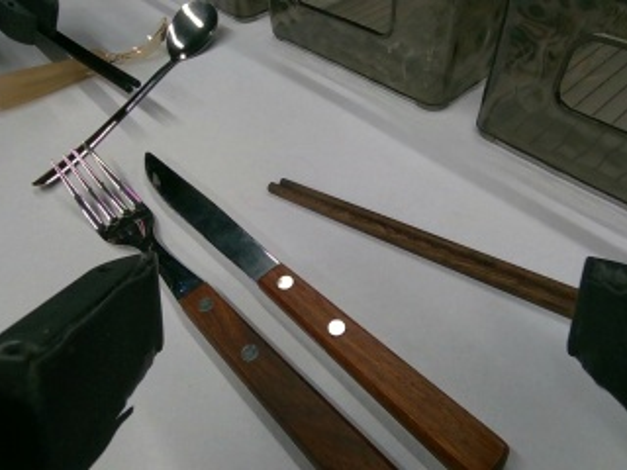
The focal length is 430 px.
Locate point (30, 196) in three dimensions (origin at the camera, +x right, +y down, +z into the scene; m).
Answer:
(-0.142, -0.019, 0.215)

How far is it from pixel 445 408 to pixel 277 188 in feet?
0.388

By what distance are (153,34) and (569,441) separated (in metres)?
0.335

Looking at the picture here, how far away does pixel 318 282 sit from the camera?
0.544 ft

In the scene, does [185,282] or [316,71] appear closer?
[185,282]

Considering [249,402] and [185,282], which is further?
[185,282]

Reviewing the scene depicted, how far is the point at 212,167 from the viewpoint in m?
0.217

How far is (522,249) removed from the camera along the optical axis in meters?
0.168

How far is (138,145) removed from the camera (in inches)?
9.21

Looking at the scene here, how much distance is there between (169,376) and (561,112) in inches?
7.26

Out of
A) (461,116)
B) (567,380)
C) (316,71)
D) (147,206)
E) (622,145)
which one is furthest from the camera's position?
(316,71)

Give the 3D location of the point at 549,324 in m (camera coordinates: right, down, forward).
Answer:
(0.082, 0.031, 0.145)

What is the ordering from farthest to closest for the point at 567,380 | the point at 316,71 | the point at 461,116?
the point at 316,71, the point at 461,116, the point at 567,380

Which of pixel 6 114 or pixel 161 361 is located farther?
pixel 6 114

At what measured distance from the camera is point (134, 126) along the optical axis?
247 millimetres

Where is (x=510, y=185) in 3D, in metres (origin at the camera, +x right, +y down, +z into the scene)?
(0.089, -0.023, 0.190)

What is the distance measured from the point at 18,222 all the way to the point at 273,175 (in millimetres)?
123

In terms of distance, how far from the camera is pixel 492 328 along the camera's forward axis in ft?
0.483

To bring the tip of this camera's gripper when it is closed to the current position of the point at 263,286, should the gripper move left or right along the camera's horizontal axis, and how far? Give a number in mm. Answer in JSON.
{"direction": "left", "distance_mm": 30}

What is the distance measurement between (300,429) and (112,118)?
215mm

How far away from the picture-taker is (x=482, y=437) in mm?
117

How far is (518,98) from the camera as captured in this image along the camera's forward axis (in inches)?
7.35

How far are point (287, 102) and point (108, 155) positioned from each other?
0.103m

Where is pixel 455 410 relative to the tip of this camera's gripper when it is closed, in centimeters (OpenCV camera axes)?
(3.0, 4.4, 1.0)

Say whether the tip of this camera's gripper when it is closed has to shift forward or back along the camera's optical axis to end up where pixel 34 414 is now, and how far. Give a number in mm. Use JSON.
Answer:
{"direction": "back", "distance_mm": 58}

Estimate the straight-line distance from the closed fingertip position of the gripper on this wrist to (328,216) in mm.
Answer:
77

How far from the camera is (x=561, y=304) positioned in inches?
5.80
